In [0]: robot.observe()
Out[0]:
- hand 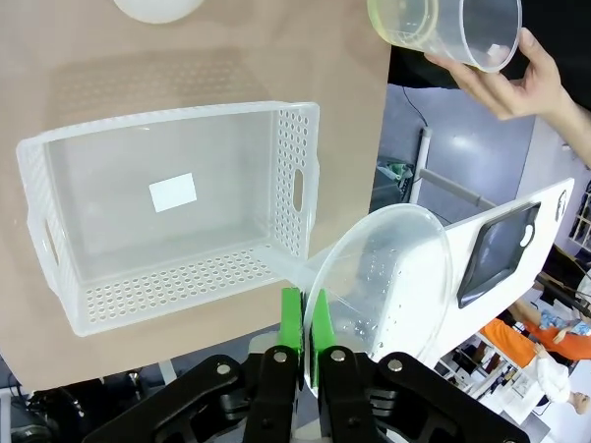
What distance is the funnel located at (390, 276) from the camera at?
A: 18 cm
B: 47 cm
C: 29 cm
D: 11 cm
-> A: 18 cm
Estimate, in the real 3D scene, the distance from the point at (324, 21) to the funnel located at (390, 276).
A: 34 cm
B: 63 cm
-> A: 34 cm
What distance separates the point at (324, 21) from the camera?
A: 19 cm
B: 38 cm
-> B: 38 cm
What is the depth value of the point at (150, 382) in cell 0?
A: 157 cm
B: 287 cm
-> A: 157 cm
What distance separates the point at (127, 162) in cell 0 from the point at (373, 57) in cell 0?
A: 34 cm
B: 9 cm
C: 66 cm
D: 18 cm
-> A: 34 cm
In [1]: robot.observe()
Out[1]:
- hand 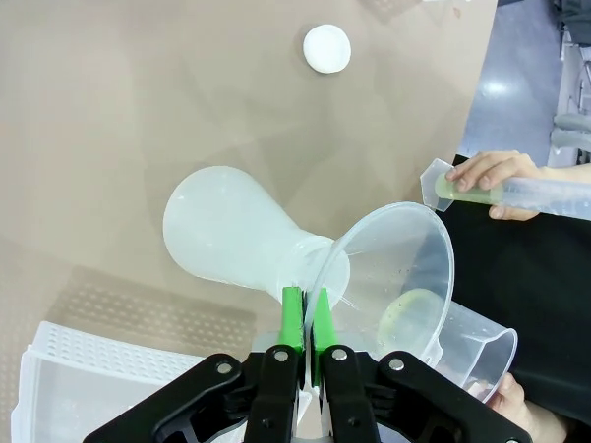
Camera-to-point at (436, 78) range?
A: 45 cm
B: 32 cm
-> A: 45 cm
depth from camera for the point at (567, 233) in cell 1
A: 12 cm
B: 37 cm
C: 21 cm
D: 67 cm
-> B: 37 cm
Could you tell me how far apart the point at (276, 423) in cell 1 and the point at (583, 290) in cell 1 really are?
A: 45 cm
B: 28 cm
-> A: 45 cm
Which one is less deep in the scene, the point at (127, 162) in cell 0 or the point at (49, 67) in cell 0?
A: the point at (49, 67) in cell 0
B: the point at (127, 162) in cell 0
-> A: the point at (49, 67) in cell 0
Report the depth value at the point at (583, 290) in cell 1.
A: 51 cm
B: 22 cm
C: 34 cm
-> C: 34 cm
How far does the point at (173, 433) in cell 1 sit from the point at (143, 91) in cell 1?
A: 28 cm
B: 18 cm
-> A: 28 cm
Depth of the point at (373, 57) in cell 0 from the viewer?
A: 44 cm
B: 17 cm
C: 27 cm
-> A: 44 cm
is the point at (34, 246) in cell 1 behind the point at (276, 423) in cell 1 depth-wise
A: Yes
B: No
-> A: Yes
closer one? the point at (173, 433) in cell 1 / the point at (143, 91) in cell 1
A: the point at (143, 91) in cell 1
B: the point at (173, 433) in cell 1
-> B: the point at (173, 433) in cell 1
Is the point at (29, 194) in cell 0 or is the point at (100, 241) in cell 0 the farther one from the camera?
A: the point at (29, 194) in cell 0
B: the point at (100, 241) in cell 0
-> B: the point at (100, 241) in cell 0
